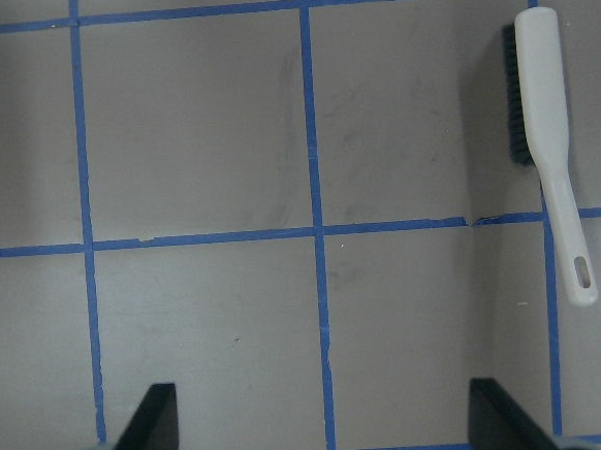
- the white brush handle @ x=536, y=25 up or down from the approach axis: up
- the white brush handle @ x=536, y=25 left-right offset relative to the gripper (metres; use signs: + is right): +0.225
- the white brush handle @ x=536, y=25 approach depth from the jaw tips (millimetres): 311
